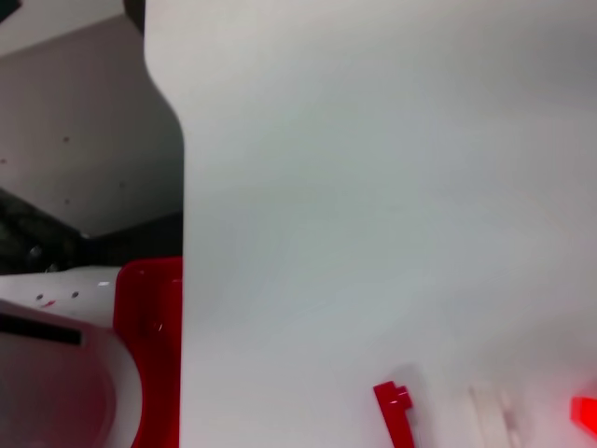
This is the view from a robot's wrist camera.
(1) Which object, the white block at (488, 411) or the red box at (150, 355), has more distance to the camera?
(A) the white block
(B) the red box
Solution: B
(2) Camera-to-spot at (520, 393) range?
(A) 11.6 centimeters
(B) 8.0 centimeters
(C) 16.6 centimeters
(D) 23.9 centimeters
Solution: D
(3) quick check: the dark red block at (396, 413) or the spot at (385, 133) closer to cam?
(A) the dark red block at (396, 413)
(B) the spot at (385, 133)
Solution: A
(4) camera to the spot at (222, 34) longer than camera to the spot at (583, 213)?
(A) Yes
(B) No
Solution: A
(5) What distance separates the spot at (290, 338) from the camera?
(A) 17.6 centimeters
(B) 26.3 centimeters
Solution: B
